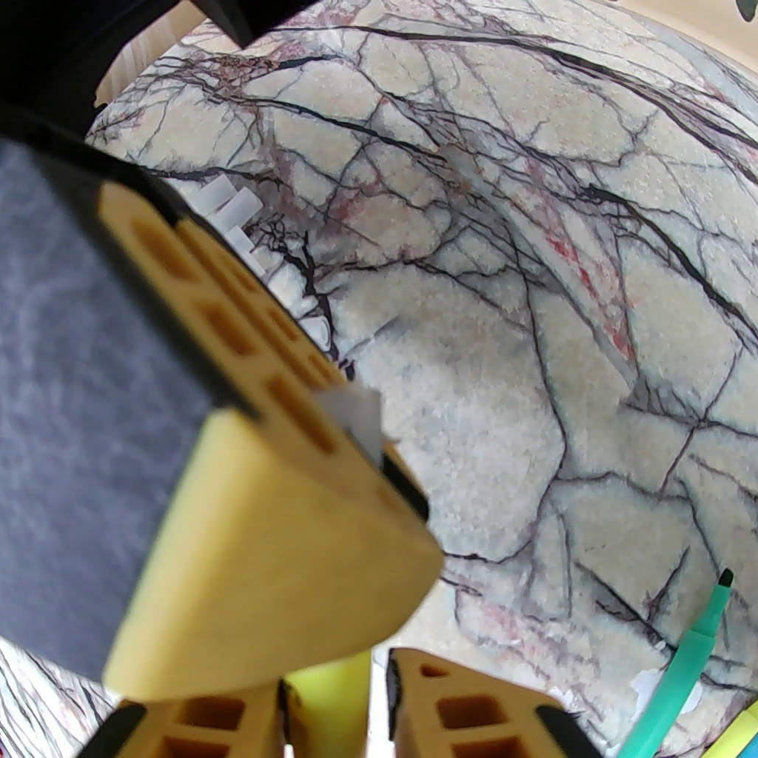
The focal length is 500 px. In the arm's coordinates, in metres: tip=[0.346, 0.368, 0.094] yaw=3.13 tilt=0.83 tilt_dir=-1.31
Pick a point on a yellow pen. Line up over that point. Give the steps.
Yellow pen: at (327, 710)
Going straight down, the gripper lands at: (422, 587)
Offset right in the image ≈ -0.001 m
Offset up in the image ≈ -0.012 m
Image right, in the arm's axes = (cos(yaw), sin(yaw)) = (cos(3.13), sin(3.13)) = (-1.000, 0.012)
Image up, in the arm's axes = (-sin(yaw), cos(yaw)) = (-0.012, -1.000)
Move = offset right × image right + offset up × image up = -0.001 × (-1.000, 0.012) + (-0.012) × (-0.012, -1.000) = (0.001, 0.012) m
New position = tip + move = (0.346, 0.368) + (0.001, 0.012) = (0.347, 0.380) m
Length of the move = √(0.001² + 0.012²) = 0.012 m
Lined up before moving (within 0.02 m)? 0.012 < 0.02, so yes
